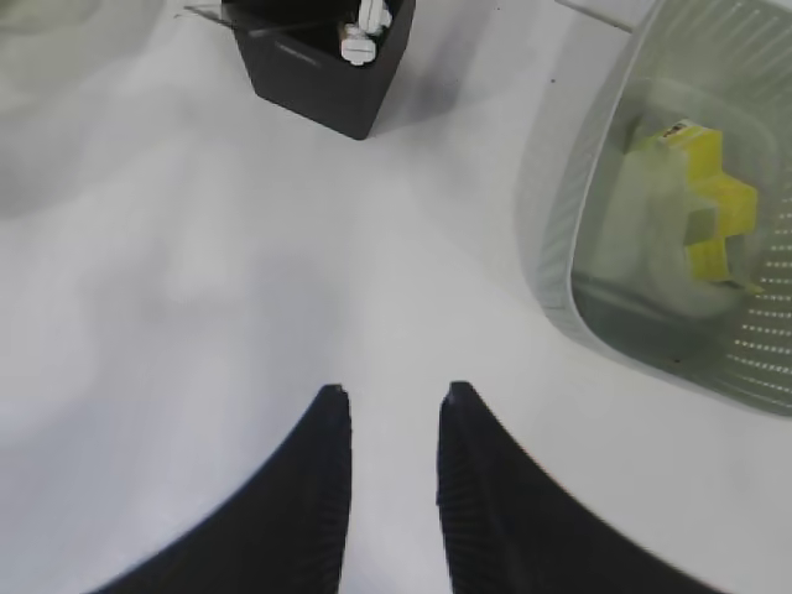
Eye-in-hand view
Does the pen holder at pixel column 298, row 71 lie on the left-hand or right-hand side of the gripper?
left

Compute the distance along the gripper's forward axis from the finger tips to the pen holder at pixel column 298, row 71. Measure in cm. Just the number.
22.0

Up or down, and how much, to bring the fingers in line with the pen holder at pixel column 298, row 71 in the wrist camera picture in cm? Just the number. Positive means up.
+3.9

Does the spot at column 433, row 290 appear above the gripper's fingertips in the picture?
yes

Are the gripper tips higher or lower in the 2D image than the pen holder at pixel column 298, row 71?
lower

